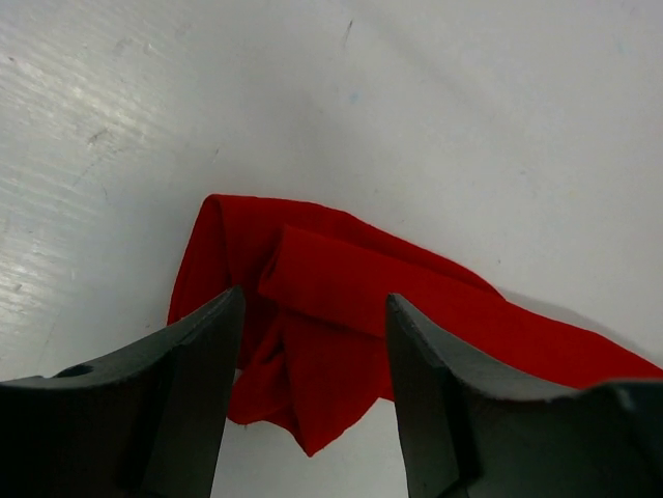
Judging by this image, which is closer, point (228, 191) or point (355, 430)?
point (228, 191)

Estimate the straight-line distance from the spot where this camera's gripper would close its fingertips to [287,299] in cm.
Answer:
5.2

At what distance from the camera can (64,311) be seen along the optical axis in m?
0.175

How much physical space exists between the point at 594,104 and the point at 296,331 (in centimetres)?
29.9

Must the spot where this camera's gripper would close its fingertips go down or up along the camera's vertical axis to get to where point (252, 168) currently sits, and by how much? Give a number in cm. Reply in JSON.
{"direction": "up", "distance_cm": 5.9}

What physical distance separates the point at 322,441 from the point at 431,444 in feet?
0.488

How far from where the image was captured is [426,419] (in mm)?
86

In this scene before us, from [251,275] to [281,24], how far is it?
12.4cm

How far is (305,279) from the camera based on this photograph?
20.2 cm

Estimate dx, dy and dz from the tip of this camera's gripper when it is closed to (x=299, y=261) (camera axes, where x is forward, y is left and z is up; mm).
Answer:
(52, 9, 13)

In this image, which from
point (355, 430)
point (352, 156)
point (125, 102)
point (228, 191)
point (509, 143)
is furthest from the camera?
point (509, 143)

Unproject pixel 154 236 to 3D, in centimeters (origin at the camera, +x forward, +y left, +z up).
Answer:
(18.7, 8.1, 0.7)

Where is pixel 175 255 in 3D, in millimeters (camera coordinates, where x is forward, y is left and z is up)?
(193, 74, -2)

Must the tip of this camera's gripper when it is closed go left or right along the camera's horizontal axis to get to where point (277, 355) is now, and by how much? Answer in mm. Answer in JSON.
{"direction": "left", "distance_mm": 20}

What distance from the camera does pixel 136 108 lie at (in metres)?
0.175

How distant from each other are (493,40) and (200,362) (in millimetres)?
268

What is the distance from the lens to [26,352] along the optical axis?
17.1 centimetres

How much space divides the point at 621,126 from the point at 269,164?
31.4cm

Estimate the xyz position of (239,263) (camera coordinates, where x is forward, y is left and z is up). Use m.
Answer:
(0.197, 0.044, -0.005)

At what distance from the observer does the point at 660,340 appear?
0.437 meters

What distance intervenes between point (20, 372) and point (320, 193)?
0.161 meters

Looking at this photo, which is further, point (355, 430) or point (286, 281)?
point (355, 430)

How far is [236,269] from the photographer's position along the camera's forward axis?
0.197 metres

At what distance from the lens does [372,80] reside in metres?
0.226

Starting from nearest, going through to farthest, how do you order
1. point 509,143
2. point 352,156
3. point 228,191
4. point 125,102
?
point 125,102 → point 228,191 → point 352,156 → point 509,143

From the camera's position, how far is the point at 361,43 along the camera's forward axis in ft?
0.718

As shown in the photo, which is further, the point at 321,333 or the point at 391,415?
the point at 391,415
